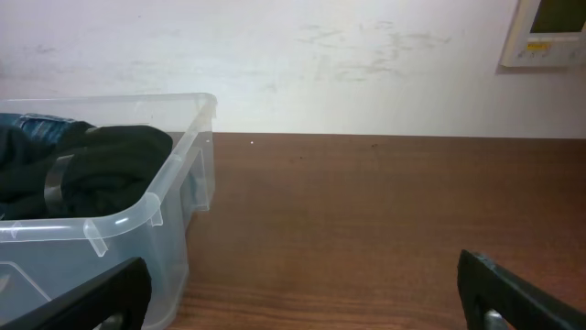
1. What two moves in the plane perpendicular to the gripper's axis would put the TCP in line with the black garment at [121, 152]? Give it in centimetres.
left by 17.3 centimetres, then down by 4.3 centimetres
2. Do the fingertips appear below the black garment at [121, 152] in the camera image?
yes
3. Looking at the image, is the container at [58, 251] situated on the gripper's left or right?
left
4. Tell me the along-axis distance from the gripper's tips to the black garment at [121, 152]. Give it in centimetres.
20.4 centimetres
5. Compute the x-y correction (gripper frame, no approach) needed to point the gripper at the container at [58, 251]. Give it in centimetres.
left by 15.9 centimetres, then down by 6.7 centimetres
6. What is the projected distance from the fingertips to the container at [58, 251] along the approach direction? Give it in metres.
0.085 metres
